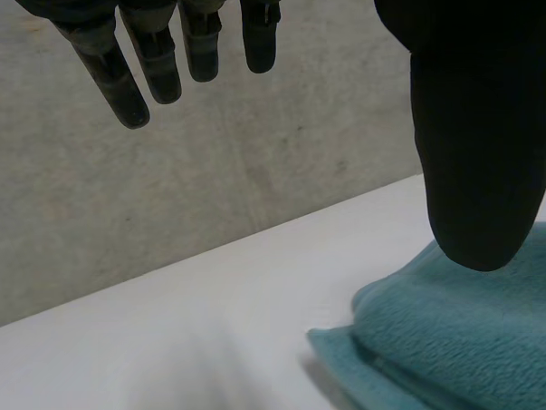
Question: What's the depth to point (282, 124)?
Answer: 670 mm

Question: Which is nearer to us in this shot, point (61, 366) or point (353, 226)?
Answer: point (61, 366)

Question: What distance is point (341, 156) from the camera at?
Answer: 729 mm

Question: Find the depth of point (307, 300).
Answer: 391 mm

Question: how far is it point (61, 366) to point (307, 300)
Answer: 282 mm

